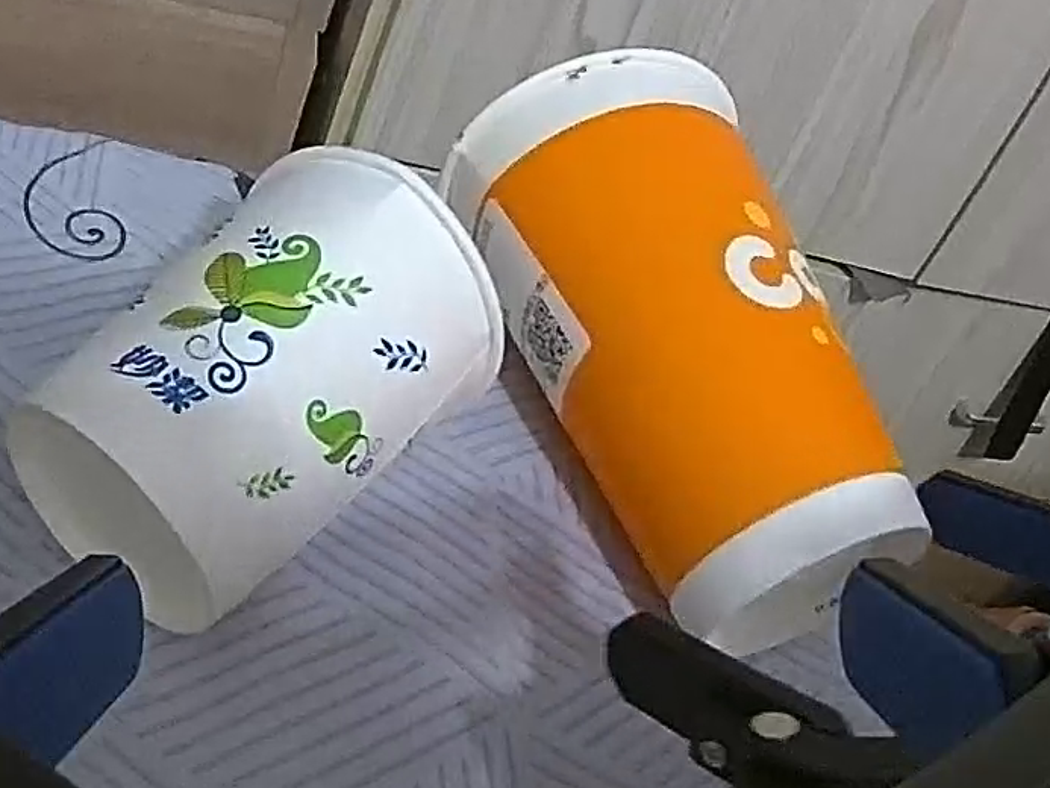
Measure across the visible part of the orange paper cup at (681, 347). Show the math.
Real size ~ 6.7 cm
Endpoints: (555, 407), (817, 284)
Size in pixels = sqrt((817 - 555)**2 + (407 - 284)**2) = 289 px
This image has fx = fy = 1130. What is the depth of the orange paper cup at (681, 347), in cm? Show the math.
Distance from the camera = focal length * real size / size in pixels = 1130 * 6.7 / 289 = 26.2 cm
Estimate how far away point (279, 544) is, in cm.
19.2
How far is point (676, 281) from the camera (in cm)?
24.6
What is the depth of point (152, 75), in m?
0.578
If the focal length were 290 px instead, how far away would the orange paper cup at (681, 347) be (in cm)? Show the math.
Distance from the camera = focal length * real size / size in pixels = 290 * 6.7 / 289 = 6.7 cm
